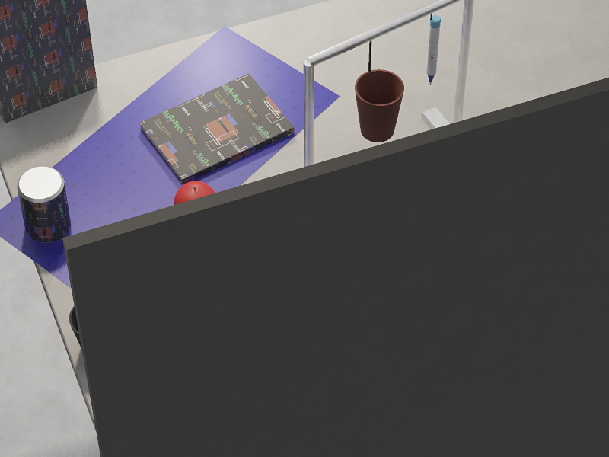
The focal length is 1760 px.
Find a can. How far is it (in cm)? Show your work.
Pixel: (44, 204)
Endpoints: (37, 166), (50, 242)
Span in the image = sqrt((50 - 37)^2 + (242 - 166)^2) = 77 px
True span: about 12.5 cm
Distance = focal length * true span / span in the image = 1760 * 12.5 / 77 = 285.7 cm
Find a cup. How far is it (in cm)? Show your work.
Pixel: (378, 103)
Endpoints: (357, 105), (400, 105)
Span in the image = 400 - 357 = 43 px
True span: about 6.4 cm
Distance = focal length * true span / span in the image = 1760 * 6.4 / 43 = 262.0 cm
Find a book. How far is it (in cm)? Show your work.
Pixel: (216, 128)
Endpoints: (160, 154), (271, 102)
Span in the image = sqrt((271 - 160)^2 + (154 - 102)^2) = 123 px
True span: about 21.7 cm
Distance = focal length * true span / span in the image = 1760 * 21.7 / 123 = 310.5 cm
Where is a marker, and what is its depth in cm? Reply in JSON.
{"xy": [433, 47], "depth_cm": 271.9}
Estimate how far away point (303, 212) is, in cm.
227.1
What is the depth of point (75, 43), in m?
2.939
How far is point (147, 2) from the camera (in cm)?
443.2
